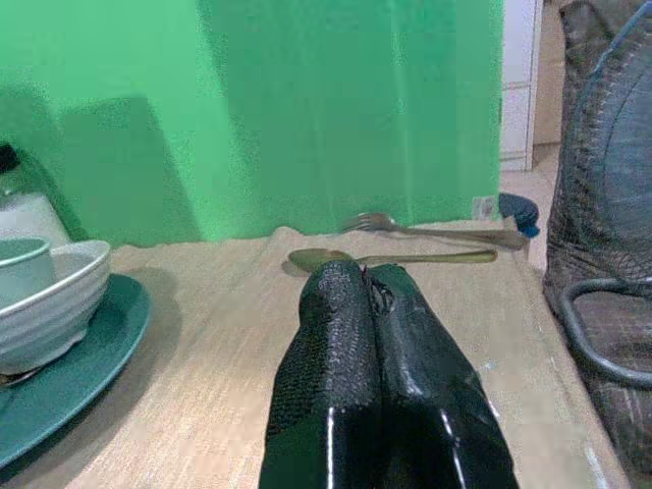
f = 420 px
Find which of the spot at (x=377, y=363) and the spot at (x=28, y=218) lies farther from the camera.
the spot at (x=28, y=218)
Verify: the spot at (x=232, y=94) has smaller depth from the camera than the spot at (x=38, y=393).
no
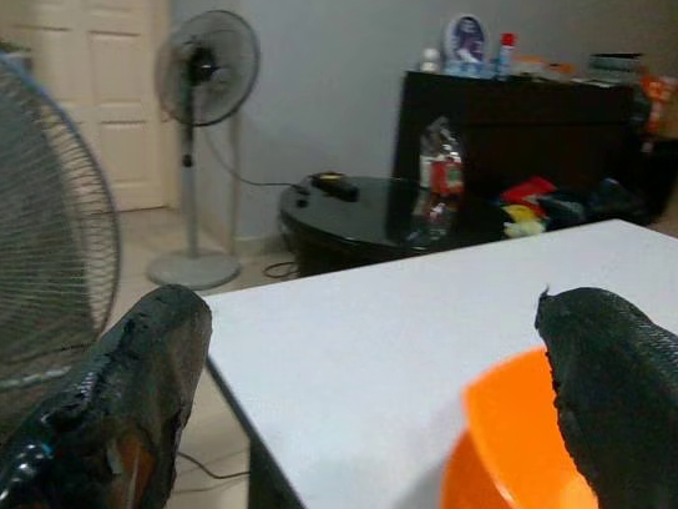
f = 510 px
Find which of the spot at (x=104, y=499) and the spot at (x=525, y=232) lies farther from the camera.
the spot at (x=525, y=232)
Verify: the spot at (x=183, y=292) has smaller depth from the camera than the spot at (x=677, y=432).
no
